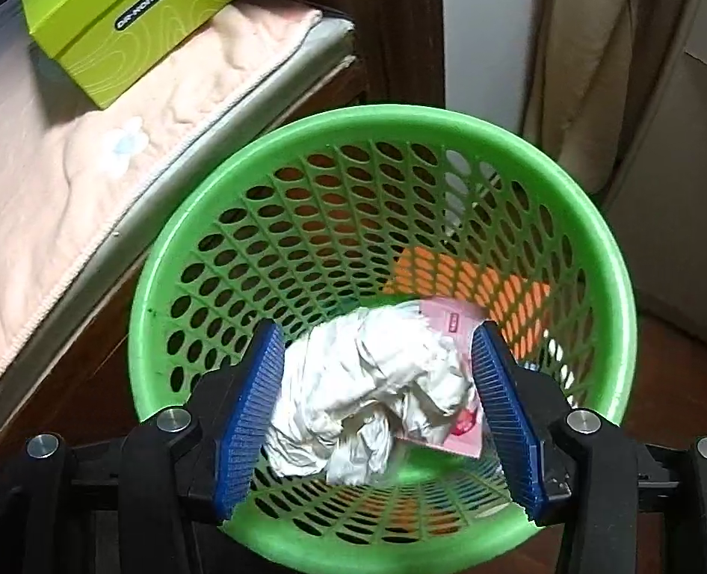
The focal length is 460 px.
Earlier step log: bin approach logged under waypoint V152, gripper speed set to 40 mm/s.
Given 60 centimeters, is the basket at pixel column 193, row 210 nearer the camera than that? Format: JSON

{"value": true}

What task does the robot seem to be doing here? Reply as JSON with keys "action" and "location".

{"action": "picking up or dropping crumpled white material", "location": "green basket"}

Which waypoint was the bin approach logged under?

The bin approach was logged under waypoint V152.

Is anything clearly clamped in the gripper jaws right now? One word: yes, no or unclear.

Unclear

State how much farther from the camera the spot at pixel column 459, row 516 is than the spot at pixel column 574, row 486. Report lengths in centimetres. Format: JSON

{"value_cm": 15.2}

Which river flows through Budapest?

The Danube

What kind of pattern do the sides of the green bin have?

Rows of oval holes

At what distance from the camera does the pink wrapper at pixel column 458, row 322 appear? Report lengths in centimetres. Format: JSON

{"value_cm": 37.3}

